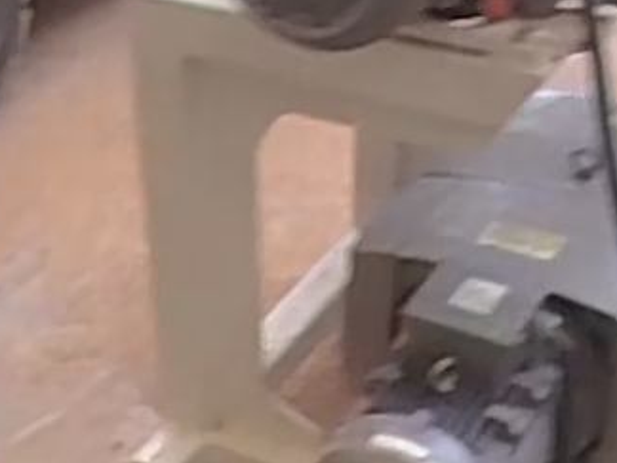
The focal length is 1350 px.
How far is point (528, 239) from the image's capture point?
1736 mm

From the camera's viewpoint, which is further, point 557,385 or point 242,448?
point 242,448

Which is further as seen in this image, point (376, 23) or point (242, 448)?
point (242, 448)

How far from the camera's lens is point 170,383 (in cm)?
190.5

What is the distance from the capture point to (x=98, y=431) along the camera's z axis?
218.8 centimetres

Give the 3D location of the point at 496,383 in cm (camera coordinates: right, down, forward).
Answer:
(22.0, 17.9, 159.5)

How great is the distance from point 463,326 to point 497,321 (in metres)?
0.042

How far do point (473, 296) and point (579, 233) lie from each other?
21.4cm

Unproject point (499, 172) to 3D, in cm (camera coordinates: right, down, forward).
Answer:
(26.3, -8.1, 187.8)

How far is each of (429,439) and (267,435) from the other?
43.7 centimetres

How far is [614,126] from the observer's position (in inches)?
74.74

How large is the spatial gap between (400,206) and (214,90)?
0.309 meters

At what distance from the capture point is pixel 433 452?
1.506 meters

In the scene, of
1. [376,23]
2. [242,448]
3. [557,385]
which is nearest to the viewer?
[376,23]

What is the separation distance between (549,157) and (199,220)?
0.496 metres

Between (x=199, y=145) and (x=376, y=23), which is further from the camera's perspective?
(x=199, y=145)

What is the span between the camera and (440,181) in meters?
1.863

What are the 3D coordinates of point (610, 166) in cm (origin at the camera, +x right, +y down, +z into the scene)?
(40.4, -8.6, 183.8)

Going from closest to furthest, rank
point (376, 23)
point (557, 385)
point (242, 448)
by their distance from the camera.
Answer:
point (376, 23)
point (557, 385)
point (242, 448)

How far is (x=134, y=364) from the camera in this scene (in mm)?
2253

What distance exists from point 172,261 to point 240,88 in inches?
12.20

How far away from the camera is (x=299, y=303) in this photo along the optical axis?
7.268 feet

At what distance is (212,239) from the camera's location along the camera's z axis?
5.878 ft
